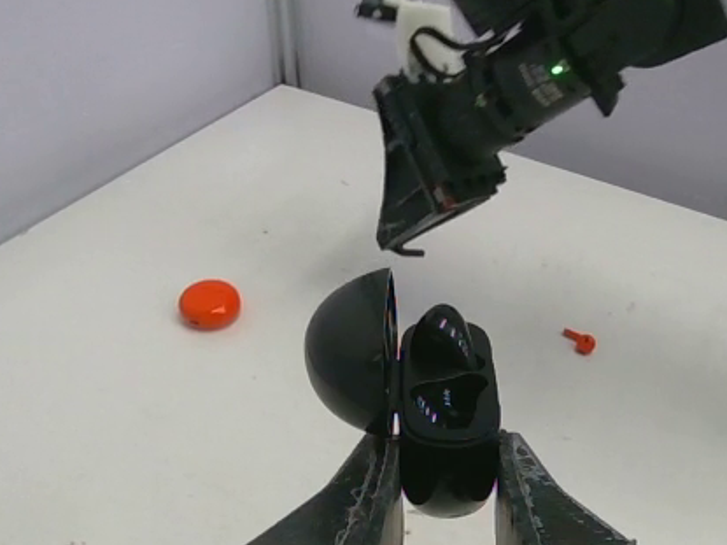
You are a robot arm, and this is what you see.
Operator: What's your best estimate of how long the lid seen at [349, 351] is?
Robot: 0.030 meters.
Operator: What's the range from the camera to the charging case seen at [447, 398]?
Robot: 0.134 meters.
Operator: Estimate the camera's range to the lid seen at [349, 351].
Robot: 0.130 meters.
